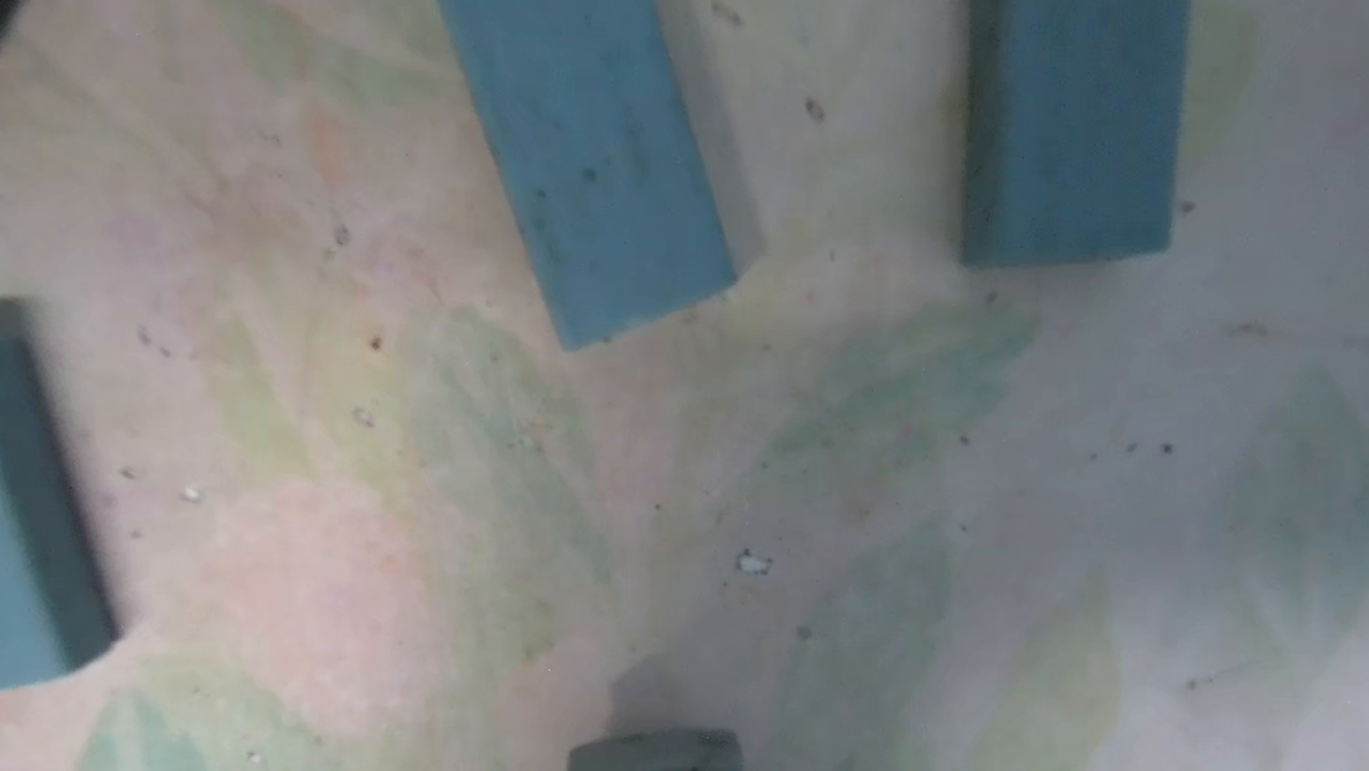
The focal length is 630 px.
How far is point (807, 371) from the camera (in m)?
0.095
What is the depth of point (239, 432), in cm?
9.2
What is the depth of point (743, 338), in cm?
9.4
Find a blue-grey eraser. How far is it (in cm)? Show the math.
Location: (545, 6)
Edge pixels: (495, 159), (681, 95)
Span in pixels = sqrt((681 - 495)**2 + (159 - 95)**2) = 197 px
Real span ~ 2.4 cm
Depth = focal length * real span / span in pixels = 630 * 2.4 / 197 = 7.7 cm
